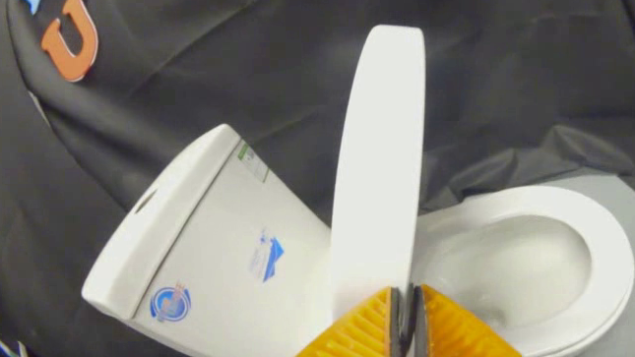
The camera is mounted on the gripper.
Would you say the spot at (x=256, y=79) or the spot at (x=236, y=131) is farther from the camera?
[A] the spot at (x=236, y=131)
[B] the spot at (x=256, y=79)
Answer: A
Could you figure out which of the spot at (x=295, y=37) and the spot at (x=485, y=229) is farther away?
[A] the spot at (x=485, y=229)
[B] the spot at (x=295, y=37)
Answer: B
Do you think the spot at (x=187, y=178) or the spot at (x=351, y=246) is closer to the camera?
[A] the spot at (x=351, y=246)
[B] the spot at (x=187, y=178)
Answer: A
